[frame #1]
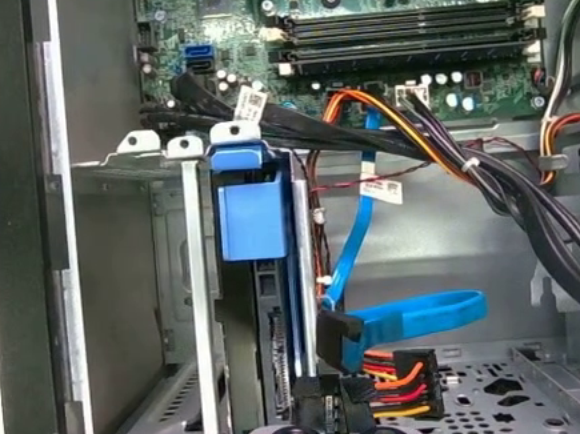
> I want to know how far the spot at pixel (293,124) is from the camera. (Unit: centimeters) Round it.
About 25cm.
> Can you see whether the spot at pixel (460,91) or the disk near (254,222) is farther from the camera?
The spot at pixel (460,91).
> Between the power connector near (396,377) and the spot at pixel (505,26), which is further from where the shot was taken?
The spot at pixel (505,26).
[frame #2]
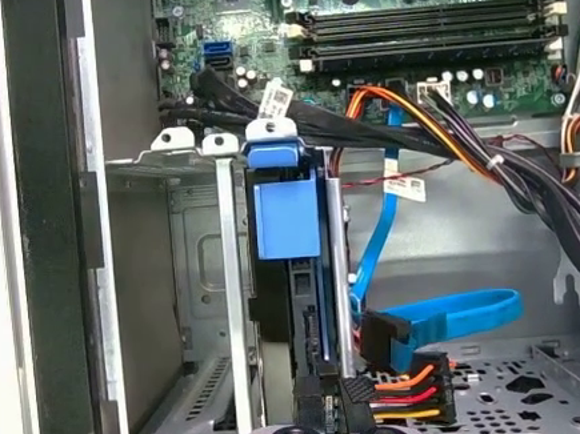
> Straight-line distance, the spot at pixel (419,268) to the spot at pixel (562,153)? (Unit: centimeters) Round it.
About 11cm.
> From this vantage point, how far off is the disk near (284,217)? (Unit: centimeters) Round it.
About 18cm.
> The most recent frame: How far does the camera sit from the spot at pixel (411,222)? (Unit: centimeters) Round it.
About 34cm.
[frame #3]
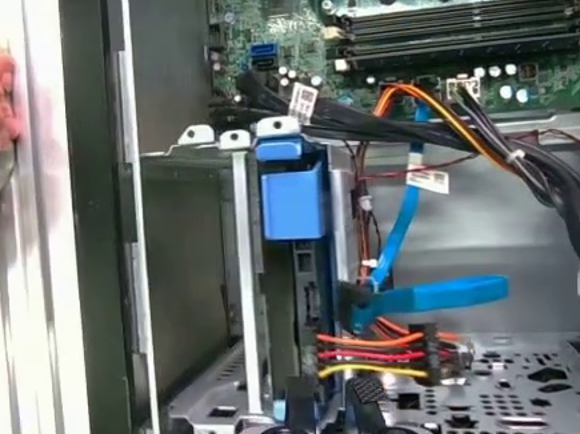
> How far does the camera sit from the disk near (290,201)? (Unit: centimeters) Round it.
About 21cm.
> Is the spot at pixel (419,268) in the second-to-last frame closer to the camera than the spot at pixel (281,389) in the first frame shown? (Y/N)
N.
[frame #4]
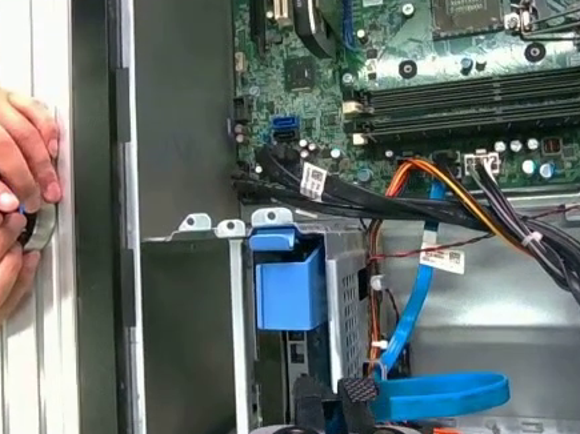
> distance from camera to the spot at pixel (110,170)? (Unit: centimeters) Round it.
About 22cm.
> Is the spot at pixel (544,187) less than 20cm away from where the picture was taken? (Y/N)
N.
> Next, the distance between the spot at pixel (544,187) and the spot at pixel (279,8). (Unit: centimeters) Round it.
About 20cm.
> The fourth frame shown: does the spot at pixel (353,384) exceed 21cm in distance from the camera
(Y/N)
N.
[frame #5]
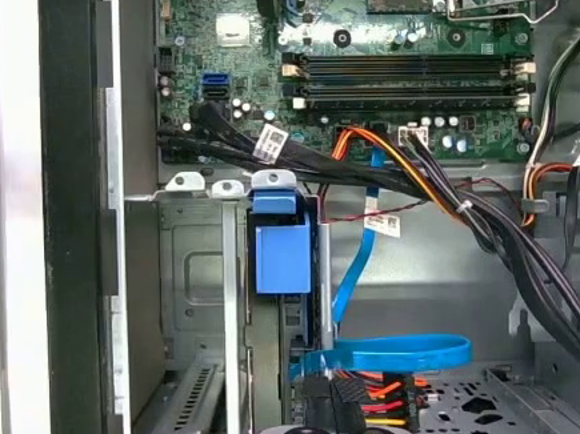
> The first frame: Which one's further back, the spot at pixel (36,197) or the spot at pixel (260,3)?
The spot at pixel (260,3).
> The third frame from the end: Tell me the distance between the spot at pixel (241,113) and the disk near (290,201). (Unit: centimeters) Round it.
About 12cm.
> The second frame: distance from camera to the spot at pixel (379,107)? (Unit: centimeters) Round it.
About 31cm.
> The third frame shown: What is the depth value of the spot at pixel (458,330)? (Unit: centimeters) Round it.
About 35cm.
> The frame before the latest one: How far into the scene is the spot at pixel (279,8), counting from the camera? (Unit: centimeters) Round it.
About 35cm.
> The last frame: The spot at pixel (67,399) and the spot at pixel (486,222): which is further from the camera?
The spot at pixel (486,222).
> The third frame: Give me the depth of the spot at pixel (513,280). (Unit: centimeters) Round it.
About 34cm.
